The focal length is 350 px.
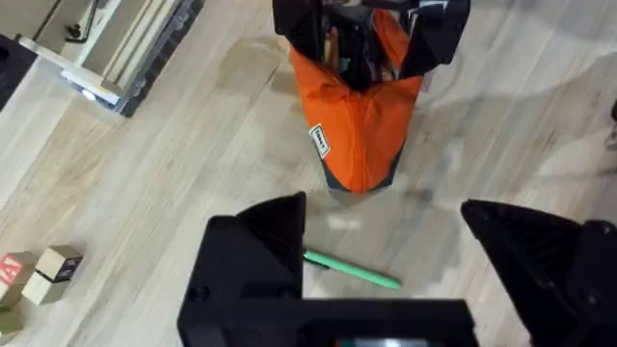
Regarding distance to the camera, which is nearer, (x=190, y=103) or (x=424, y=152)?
(x=424, y=152)

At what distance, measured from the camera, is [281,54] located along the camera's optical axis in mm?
465

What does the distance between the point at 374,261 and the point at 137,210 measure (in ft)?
1.004

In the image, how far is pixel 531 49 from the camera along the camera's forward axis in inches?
17.03

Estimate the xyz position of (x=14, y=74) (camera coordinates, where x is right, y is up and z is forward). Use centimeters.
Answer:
(-42.0, 14.8, 50.7)

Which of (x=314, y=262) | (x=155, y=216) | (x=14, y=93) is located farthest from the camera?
(x=14, y=93)

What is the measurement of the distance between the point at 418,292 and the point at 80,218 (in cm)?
43.6

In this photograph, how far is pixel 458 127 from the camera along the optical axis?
427 millimetres

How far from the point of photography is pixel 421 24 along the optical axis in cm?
31.1

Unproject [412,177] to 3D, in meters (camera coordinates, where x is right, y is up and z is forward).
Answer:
(0.128, -0.001, 0.424)

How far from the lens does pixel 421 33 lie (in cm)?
31.9

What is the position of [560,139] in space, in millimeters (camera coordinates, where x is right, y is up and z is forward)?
(300, 45, 413)

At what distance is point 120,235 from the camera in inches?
17.72

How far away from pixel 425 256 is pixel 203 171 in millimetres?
292

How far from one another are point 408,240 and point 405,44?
22.1 cm

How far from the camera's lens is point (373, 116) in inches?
13.99

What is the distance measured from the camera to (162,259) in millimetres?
439

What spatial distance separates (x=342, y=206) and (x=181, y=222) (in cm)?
20.4

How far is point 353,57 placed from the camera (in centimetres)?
42.2

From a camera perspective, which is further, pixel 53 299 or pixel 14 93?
pixel 14 93

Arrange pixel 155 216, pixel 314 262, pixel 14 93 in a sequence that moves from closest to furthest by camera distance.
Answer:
1. pixel 314 262
2. pixel 155 216
3. pixel 14 93

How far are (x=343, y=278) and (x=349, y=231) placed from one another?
5.5cm

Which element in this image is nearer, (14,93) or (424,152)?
(424,152)
